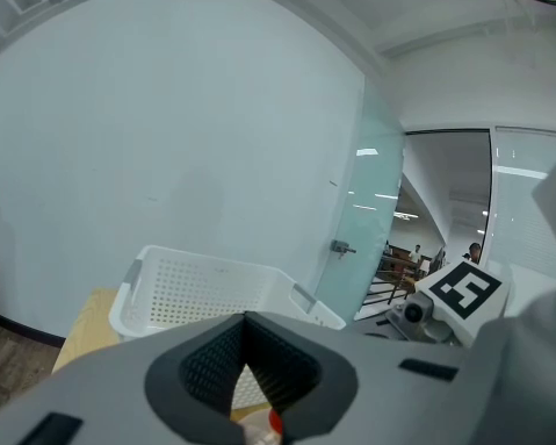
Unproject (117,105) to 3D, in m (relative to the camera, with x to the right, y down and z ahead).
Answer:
(-0.667, -0.528, 0.482)

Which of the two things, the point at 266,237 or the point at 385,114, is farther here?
the point at 385,114

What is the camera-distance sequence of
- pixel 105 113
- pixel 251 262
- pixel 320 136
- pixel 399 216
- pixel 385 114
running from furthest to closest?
pixel 399 216
pixel 385 114
pixel 320 136
pixel 251 262
pixel 105 113

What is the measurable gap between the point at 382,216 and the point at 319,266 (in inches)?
32.14

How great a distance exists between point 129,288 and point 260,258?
0.881 meters

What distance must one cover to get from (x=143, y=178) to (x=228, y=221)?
458mm

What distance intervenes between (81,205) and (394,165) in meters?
2.340

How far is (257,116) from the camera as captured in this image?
33.47 inches

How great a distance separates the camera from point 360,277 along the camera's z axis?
1.572m

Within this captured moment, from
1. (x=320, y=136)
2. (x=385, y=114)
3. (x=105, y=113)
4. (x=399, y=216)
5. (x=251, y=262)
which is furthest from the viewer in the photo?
(x=399, y=216)

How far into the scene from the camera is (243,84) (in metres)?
0.772

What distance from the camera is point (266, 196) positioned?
38.21 inches

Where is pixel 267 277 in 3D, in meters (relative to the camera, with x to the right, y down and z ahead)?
(-0.027, 0.155, 0.485)

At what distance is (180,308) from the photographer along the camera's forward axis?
36.6cm

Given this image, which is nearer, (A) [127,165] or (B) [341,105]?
(A) [127,165]

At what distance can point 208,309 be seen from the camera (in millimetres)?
406

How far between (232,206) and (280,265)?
505mm

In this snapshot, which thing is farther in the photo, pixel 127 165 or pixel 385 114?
pixel 385 114

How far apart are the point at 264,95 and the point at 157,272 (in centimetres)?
98.6

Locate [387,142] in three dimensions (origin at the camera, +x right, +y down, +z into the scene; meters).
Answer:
(1.033, -0.731, 1.481)

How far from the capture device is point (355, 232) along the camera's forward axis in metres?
1.399

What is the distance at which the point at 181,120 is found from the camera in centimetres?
65.6

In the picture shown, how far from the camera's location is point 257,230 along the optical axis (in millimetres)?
981
